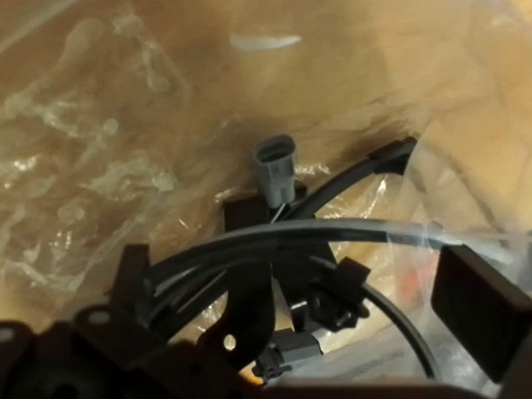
Operator: Estimate the actual length of the grey connector at pixel column 273, row 151.
Robot: That's around 3.1 centimeters.
Operator: The grey connector at pixel column 273, row 151 — depth?
Robot: Estimated at 22.4 centimeters.
Operator: Please work out how wide the grey connector at pixel column 273, row 151 is.
Robot: Best guess: 1.6 centimeters.
